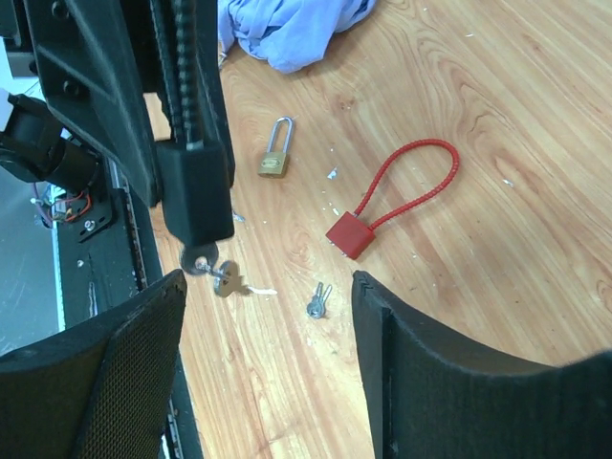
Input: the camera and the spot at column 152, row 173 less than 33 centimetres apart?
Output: Yes.
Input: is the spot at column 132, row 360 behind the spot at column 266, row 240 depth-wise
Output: No.
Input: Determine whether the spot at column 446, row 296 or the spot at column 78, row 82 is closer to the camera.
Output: The spot at column 78, row 82.
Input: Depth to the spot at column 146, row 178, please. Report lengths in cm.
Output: 13.0 centimetres.
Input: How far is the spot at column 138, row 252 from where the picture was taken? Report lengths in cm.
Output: 50.3 centimetres.
